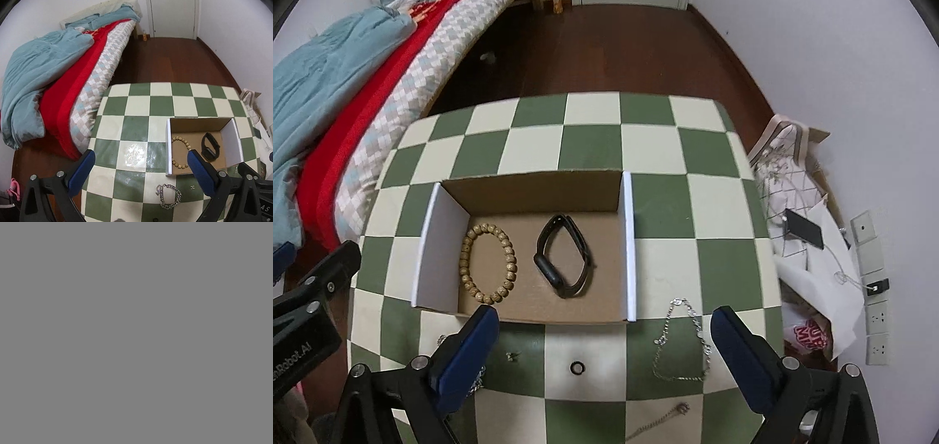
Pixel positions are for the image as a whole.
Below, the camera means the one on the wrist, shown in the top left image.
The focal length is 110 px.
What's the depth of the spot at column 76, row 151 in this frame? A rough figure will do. 37 cm
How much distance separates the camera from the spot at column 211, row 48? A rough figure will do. 126 cm
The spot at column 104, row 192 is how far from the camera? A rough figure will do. 22 cm
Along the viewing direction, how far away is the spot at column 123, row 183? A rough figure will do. 23 cm
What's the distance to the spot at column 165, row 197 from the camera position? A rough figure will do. 19 cm
